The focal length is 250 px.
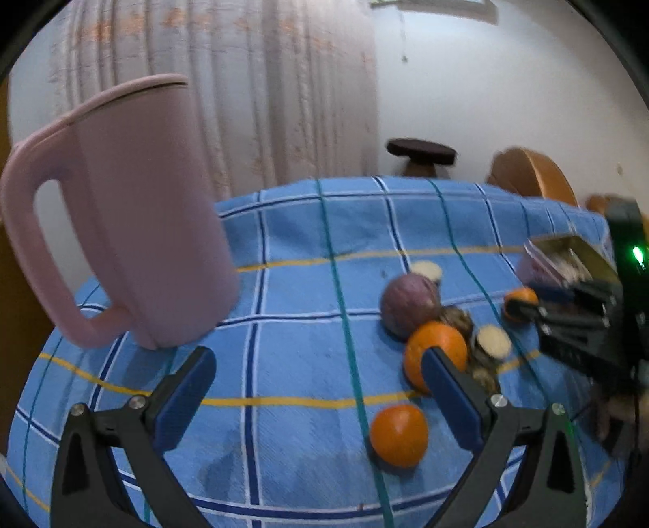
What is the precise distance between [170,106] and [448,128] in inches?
100.33

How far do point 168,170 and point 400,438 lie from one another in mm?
217

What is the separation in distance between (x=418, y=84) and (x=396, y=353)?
2.554 m

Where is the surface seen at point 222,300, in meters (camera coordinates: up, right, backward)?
(-0.020, -0.087, -0.214)

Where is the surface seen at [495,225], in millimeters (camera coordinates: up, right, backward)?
(73, 249, -275)

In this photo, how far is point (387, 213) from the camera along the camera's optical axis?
281 millimetres

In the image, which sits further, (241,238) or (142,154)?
(241,238)

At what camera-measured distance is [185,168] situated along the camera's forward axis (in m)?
0.150

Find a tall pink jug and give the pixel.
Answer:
(122,215)

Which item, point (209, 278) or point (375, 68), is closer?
point (209, 278)

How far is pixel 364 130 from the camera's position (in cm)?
189.2

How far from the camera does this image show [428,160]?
5.471 ft

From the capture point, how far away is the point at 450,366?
8.6cm

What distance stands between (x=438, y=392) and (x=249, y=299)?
193 mm

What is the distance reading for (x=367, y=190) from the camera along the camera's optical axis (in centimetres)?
28.8

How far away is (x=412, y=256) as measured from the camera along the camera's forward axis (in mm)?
264

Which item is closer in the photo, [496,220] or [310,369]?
[310,369]

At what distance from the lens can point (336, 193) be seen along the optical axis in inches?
11.29
